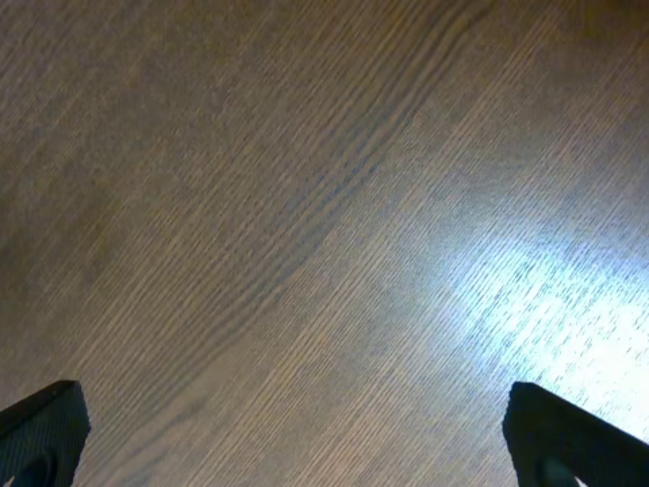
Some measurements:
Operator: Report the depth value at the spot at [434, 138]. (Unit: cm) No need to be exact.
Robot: 25
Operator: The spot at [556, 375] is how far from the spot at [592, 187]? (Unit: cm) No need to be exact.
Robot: 11
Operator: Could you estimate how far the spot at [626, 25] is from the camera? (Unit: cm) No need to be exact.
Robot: 27
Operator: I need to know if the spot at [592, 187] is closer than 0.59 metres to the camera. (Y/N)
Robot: Y
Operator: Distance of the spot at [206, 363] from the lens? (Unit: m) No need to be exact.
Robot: 0.24
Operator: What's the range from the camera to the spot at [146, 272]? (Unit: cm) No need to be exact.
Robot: 23
